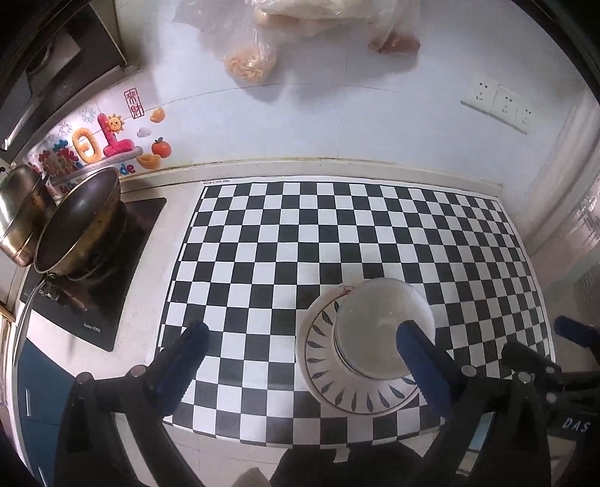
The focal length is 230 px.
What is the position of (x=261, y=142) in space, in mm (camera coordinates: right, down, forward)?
(-89, -250, 461)

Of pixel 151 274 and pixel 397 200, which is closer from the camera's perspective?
pixel 151 274

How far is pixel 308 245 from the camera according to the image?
42.0 centimetres

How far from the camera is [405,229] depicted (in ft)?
1.44

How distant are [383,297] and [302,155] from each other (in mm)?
387

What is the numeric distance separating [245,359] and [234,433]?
12.0 centimetres

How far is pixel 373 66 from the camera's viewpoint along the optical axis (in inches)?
11.65

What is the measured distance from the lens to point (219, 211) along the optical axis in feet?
1.54

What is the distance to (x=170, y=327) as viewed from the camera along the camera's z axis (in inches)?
13.11

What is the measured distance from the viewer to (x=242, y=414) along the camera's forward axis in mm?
265

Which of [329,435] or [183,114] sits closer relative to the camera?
[329,435]

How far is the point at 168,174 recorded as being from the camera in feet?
1.66

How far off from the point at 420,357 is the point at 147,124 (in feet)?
2.03

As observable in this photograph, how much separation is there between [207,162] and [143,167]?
201 mm

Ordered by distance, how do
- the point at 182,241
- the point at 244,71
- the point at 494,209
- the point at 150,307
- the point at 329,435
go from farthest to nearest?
the point at 494,209 → the point at 182,241 → the point at 150,307 → the point at 244,71 → the point at 329,435

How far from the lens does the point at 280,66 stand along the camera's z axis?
12.13 inches

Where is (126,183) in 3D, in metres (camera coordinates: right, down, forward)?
(-0.519, -0.213, 0.511)

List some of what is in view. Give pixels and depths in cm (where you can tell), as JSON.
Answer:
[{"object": "steel pot", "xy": [19, 210]}, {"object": "wok", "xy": [75, 225]}, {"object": "leaf-patterned plate", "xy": [323, 360], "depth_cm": 28.7}, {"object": "black cooktop", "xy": [101, 300]}, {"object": "checkered mat", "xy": [338, 232], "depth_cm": 43.5}, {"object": "white bowl", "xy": [379, 330], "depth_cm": 22.3}]
